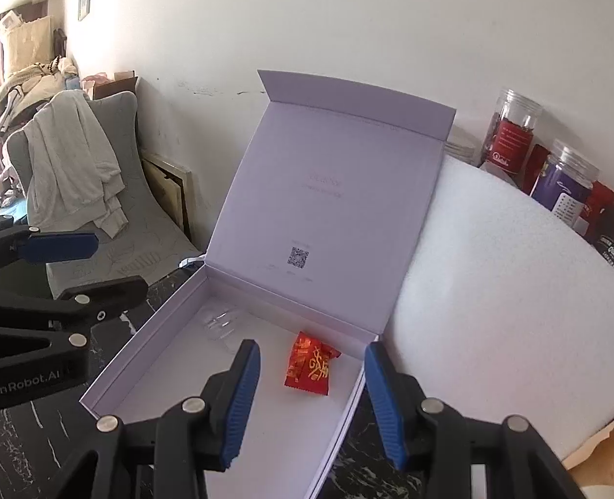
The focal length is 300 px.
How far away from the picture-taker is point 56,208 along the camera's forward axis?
0.629 meters

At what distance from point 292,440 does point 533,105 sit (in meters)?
0.453

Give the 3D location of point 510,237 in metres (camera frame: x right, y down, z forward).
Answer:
(0.157, -0.012, 0.192)

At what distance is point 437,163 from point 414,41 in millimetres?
210

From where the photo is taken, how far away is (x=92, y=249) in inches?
6.37

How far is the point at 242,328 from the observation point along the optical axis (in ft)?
1.133

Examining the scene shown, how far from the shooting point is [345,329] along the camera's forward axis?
12.13 inches

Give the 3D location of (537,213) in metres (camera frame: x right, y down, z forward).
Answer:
(0.170, -0.030, 0.173)

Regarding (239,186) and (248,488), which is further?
(239,186)

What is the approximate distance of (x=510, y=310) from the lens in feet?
0.608

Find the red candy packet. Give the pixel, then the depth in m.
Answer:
(313,366), 0.289 m

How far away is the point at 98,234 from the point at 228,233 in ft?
2.233

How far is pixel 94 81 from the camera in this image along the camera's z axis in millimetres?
752

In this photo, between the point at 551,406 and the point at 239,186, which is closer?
the point at 551,406

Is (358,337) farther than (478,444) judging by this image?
Yes

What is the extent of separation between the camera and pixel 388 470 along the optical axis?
0.752ft

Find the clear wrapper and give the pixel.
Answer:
[220,322]

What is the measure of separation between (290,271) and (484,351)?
20.8 cm

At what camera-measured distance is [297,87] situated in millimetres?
311
